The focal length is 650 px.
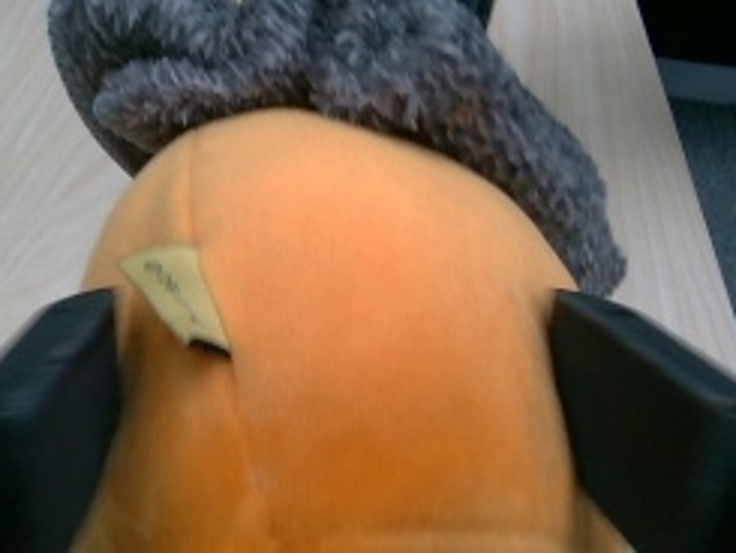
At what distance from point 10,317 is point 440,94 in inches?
7.09

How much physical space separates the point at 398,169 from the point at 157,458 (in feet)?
0.204

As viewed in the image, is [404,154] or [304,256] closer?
[304,256]

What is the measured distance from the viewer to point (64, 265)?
9.33 inches

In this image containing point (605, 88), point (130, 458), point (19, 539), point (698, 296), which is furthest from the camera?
point (605, 88)

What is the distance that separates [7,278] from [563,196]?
0.655 feet

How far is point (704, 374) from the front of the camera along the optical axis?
3.05 inches

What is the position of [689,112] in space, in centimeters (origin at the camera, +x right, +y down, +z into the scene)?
(65.1, -33.6, 145.2)

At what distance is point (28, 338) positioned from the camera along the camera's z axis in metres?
0.078

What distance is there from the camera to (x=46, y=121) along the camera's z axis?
11.78 inches

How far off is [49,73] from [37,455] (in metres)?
0.324

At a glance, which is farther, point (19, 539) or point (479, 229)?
point (479, 229)

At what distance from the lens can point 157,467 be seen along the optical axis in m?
0.081

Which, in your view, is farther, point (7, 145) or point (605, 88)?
point (605, 88)

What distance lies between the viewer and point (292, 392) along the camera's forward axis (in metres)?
0.080

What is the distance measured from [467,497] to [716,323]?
18.7 centimetres

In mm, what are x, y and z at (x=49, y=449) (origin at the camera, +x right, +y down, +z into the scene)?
(-34, 18, 65)

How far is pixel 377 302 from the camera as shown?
0.279ft

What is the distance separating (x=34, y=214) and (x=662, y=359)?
249 mm

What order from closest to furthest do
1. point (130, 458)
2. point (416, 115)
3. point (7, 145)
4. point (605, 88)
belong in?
1. point (130, 458)
2. point (416, 115)
3. point (7, 145)
4. point (605, 88)

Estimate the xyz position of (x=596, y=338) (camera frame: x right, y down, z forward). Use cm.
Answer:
(2.9, 0.8, 9.0)

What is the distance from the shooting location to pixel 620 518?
8.5cm

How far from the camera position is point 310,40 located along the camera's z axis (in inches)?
4.89
